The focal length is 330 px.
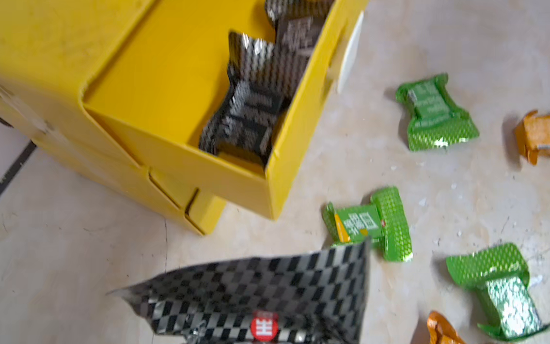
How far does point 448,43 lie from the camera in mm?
428

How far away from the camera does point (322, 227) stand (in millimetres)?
338

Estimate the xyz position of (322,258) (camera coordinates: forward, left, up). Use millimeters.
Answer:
(70, -10, -17)

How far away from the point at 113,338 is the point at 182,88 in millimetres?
242

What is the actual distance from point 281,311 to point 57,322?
0.35m

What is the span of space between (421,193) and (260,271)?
317 mm

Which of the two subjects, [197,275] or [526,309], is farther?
[526,309]

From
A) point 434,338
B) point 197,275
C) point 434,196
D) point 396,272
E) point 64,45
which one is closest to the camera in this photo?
point 197,275

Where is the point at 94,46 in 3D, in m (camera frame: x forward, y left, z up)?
(0.158, 0.091, 0.059)

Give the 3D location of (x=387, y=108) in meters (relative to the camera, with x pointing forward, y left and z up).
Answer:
(0.394, -0.129, 0.069)

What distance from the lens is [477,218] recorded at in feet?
1.09

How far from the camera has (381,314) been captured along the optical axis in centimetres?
30.1

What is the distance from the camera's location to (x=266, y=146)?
184 millimetres

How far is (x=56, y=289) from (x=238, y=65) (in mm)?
303

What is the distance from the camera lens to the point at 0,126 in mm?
404

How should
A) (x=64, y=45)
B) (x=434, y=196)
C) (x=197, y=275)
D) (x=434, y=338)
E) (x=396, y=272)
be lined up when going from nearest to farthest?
(x=197, y=275)
(x=64, y=45)
(x=434, y=338)
(x=396, y=272)
(x=434, y=196)

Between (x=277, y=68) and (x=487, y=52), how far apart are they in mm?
339

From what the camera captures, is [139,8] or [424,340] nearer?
[139,8]

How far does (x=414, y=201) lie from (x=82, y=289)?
356 millimetres

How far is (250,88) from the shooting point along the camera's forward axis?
20.2cm

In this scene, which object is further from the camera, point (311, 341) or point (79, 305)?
point (79, 305)

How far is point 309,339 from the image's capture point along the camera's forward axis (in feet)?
0.25

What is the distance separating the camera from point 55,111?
0.566ft
